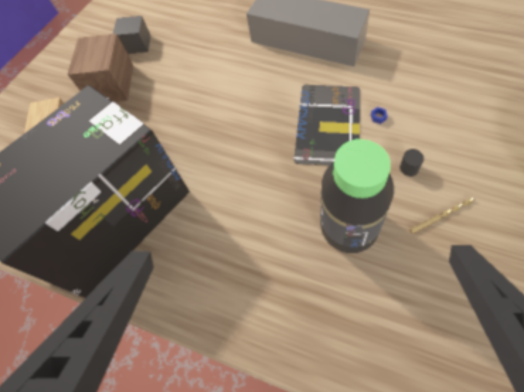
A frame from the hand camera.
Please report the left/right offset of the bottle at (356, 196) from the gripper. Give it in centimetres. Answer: Right 3.2 centimetres.
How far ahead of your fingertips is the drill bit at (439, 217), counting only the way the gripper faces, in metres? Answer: 0.165 metres.
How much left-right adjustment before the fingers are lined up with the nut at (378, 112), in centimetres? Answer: Right 7.3 centimetres.
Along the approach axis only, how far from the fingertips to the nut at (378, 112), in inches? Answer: 9.8 inches.
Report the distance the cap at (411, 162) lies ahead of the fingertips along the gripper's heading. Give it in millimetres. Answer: 191 millimetres.
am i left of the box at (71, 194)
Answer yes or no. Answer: No.
